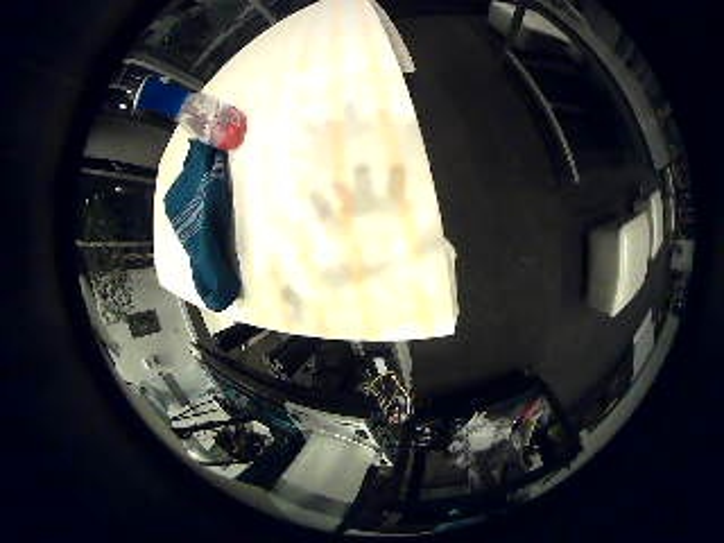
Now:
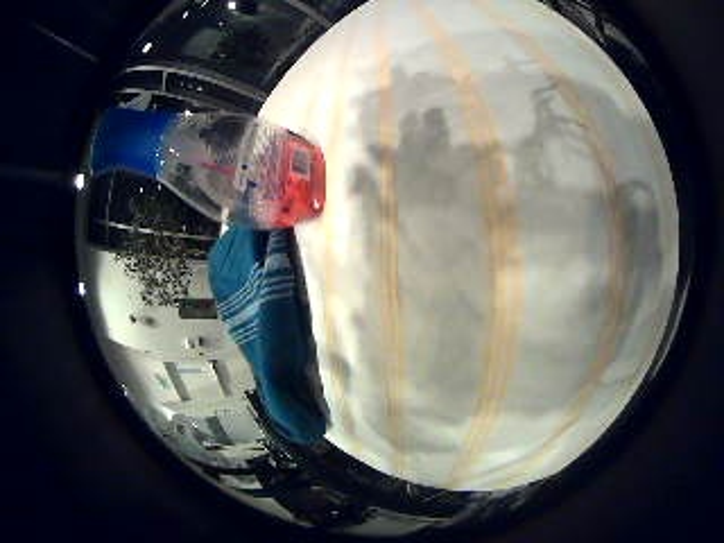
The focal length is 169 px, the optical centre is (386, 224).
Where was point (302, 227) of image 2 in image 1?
[231, 153]
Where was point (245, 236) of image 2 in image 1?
[200, 161]
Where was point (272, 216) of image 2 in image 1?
[219, 141]
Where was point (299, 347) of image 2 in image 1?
[224, 205]
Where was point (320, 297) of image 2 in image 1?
[237, 178]
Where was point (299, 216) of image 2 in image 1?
[232, 140]
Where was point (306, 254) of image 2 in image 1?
[232, 163]
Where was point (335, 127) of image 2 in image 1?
[252, 104]
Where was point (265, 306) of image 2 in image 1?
[211, 182]
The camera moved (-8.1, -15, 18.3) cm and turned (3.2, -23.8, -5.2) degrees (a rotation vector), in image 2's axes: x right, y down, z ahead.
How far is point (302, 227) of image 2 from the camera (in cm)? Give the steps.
In image 1: (231, 153)
Lens distortion: too large to triangulate
Depth by eye: about 16.8 cm
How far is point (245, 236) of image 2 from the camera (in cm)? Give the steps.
In image 1: (200, 161)
Lens distortion: too large to triangulate
Depth by eye: about 15.6 cm
